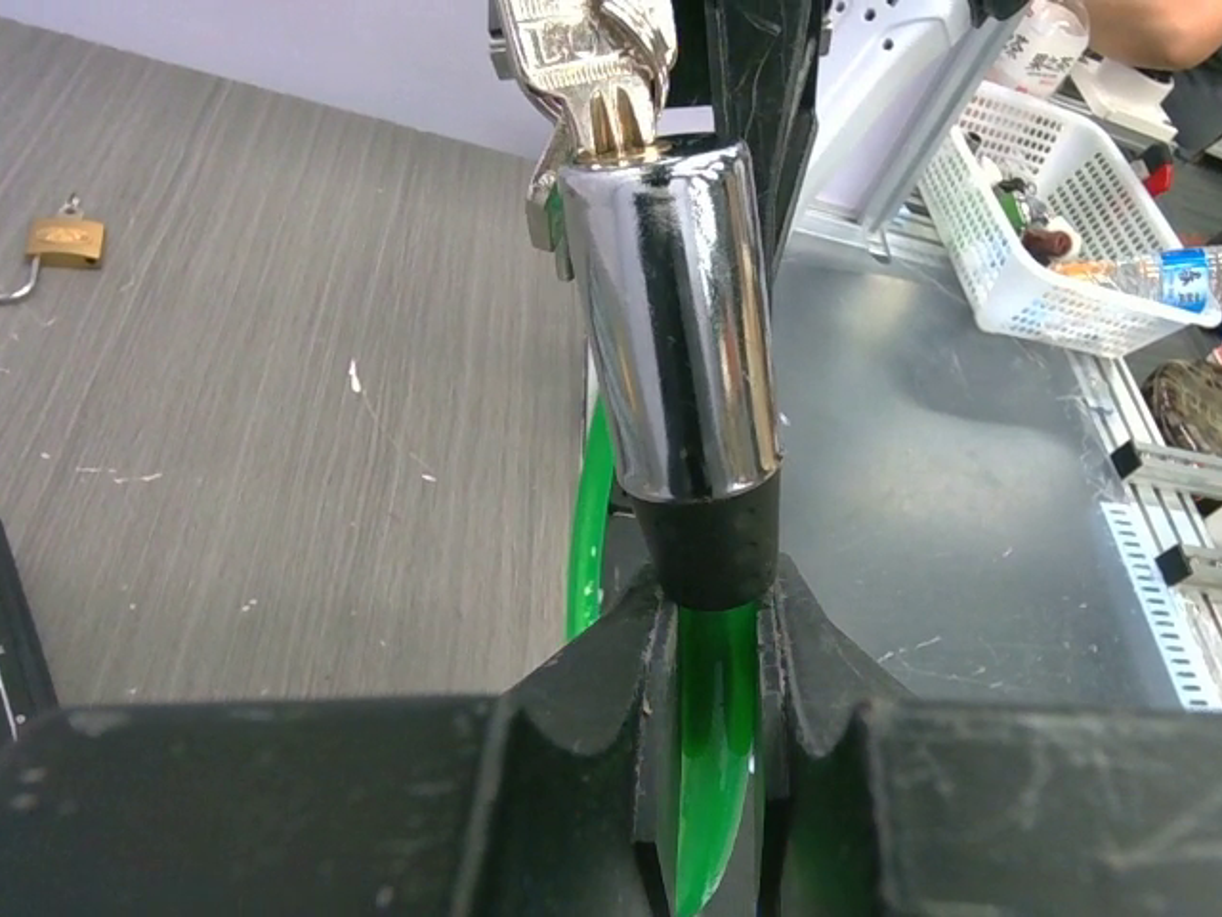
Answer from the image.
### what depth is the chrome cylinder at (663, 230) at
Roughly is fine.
3 inches

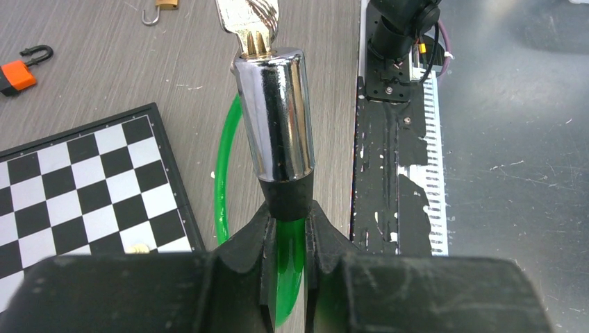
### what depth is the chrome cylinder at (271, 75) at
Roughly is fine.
3 inches

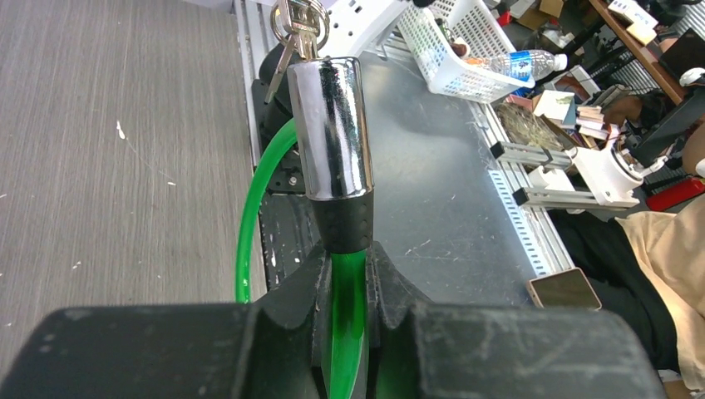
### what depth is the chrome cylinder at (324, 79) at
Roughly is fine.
4 inches

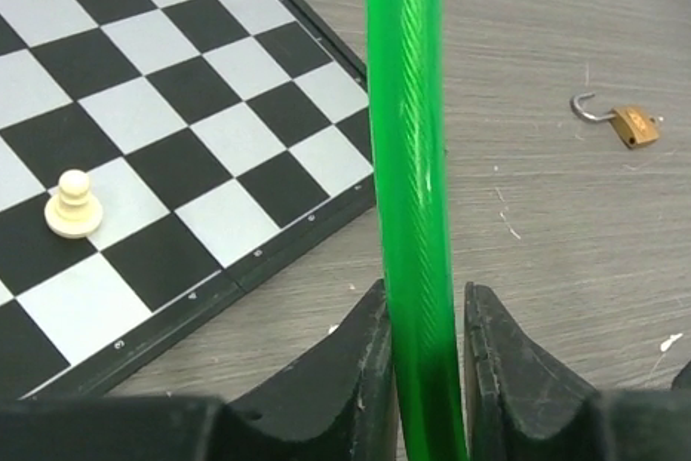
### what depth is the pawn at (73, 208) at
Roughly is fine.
10 inches

